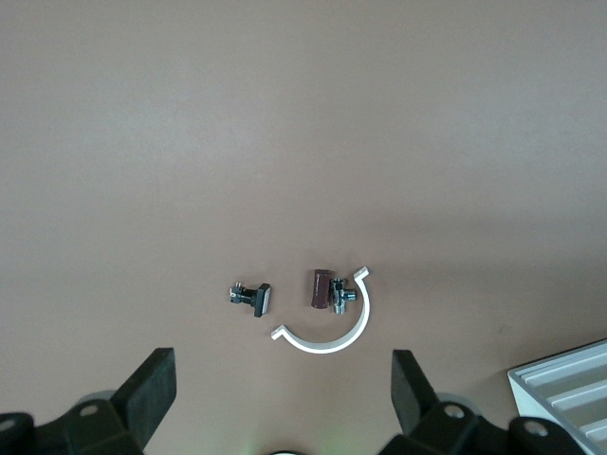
Report the depth value at the spot at pixel (216,191). [cm] No need to be exact.
Roughly 60 centimetres.

What is the distance between the camera and the spot at pixel (508,63) (cm)? No need to be exact.
57 centimetres.

Could you work out the distance between the spot at pixel (9,247) and the spot at pixel (334,90) (cm)? No need to be exact.
It's about 60 centimetres.

How far is the spot at pixel (497,282) from the spot at pixel (216,191) (cm)? No need to be exact.
About 50 centimetres.

Tell me the distance from the viewpoint to the spot at pixel (334,90). [cm] No need to be exact.
Roughly 58 centimetres.

What's the range from the camera to the spot at pixel (354,287) (cm)? No need to be exact.
63 centimetres or so.

What's the camera depth reading for the spot at pixel (497,282) (cm)? No need to be exact.
The camera is 63 centimetres from the spot at pixel (497,282).

From the spot at pixel (57,350), how far is the spot at pixel (508,63) (cm)? No need to be exact.
I get 90 centimetres.

